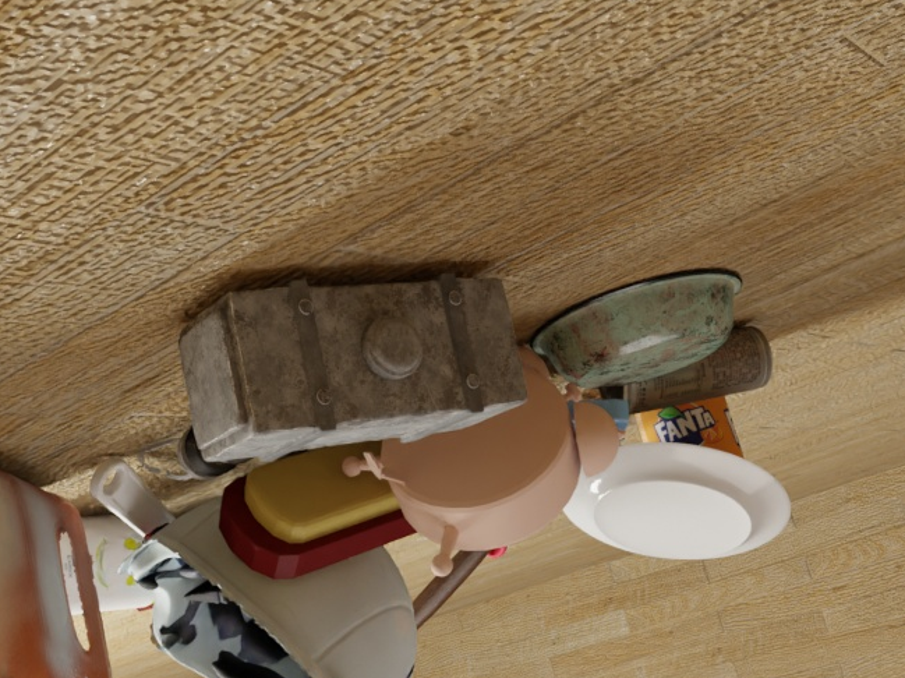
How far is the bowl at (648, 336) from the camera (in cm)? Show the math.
Opposite edges: (533, 351), (741, 281)
Actual size across the line of sight ~ 15.7 cm
Apparent size = sqrt((741 - 533)**2 + (351 - 281)**2) = 219 px
Focal length ~ 1280 px
Depth = focal length * actual size / apparent size = 1280 * 15.7 / 219 = 91.8 cm
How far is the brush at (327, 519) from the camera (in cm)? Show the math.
Opposite edges: (227, 543), (386, 483)
Actual size across the line of sight ~ 12.1 cm
Apparent size = sqrt((386 - 227)**2 + (543 - 483)**2) = 170 px
Depth = focal length * actual size / apparent size = 1280 * 12.1 / 170 = 91.1 cm
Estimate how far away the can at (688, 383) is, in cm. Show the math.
Opposite edges: (629, 412), (770, 346)
Actual size across the line of sight ~ 12.5 cm
Apparent size = sqrt((770 - 629)**2 + (412 - 346)**2) = 156 px
Depth = focal length * actual size / apparent size = 1280 * 12.5 / 156 = 102.6 cm
